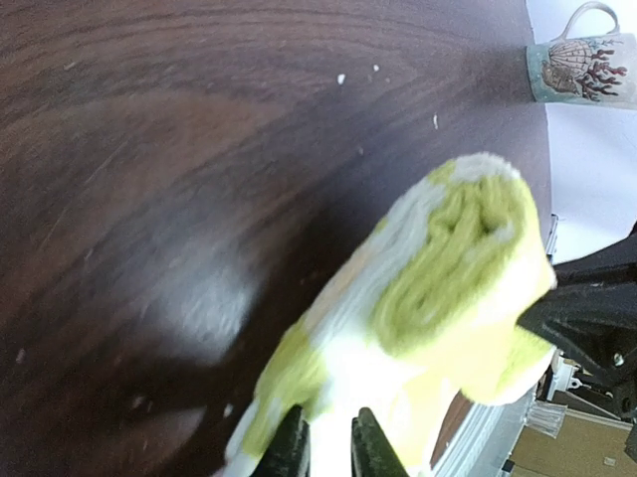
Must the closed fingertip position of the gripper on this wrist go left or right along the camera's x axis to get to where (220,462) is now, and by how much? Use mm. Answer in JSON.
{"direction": "left", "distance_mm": 34}

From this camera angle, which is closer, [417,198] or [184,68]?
[184,68]

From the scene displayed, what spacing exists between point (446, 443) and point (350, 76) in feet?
0.88

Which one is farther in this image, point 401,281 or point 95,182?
point 401,281

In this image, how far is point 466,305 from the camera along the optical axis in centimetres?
7.4

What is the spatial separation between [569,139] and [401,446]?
530 mm

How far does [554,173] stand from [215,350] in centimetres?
59.3

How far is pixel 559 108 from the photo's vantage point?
0.40m

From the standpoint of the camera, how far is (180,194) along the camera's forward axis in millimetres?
71

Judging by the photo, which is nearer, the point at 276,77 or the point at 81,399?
the point at 81,399

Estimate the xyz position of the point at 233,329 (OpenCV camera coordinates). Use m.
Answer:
(-0.025, 0.022, 0.085)

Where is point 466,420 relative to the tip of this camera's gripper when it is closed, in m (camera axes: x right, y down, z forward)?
(0.125, 0.103, 0.165)

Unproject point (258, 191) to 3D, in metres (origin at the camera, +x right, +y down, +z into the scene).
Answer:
(-0.018, -0.015, 0.086)

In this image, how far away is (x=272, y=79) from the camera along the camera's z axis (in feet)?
0.27

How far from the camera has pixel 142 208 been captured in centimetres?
6.5

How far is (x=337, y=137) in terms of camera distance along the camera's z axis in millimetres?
103

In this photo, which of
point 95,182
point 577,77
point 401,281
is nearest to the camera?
point 95,182

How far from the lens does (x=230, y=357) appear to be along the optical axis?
85 mm

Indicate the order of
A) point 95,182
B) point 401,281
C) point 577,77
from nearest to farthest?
point 95,182 → point 401,281 → point 577,77

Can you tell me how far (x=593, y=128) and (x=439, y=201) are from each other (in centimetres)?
51.3

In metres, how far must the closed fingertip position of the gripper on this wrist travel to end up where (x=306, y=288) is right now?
0.04

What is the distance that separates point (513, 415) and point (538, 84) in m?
0.52

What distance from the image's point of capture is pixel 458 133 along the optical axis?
6.62 inches

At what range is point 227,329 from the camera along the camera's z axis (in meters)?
0.08

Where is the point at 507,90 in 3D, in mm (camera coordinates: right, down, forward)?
(154, -135, 237)

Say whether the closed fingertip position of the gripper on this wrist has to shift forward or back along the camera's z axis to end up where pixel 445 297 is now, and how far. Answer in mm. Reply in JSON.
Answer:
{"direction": "back", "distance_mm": 18}
